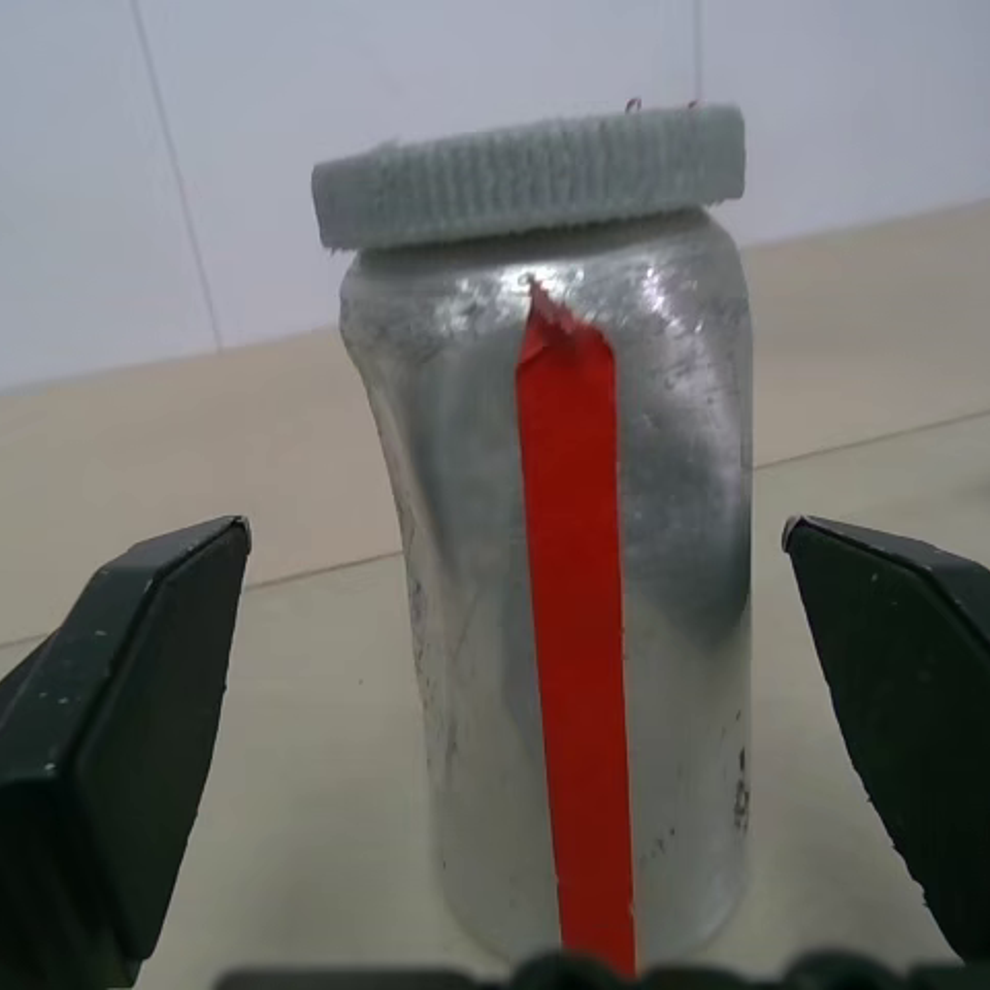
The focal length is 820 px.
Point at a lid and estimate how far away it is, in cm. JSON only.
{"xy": [529, 176], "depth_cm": 7.7}
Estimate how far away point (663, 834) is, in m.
0.10
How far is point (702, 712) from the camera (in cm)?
10.0
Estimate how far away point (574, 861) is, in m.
0.10
